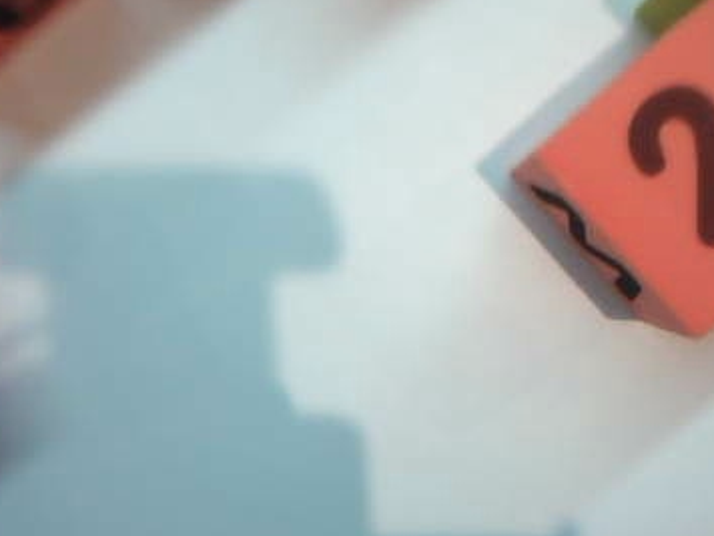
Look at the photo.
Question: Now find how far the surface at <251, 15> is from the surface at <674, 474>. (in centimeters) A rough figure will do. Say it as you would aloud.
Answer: sixteen centimetres

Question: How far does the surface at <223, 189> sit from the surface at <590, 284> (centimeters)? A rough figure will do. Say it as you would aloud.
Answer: ten centimetres

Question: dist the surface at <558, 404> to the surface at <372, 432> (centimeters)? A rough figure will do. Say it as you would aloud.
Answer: five centimetres

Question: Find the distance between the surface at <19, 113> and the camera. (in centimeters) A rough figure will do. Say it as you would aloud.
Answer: twenty-four centimetres

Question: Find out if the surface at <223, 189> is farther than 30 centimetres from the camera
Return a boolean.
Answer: false

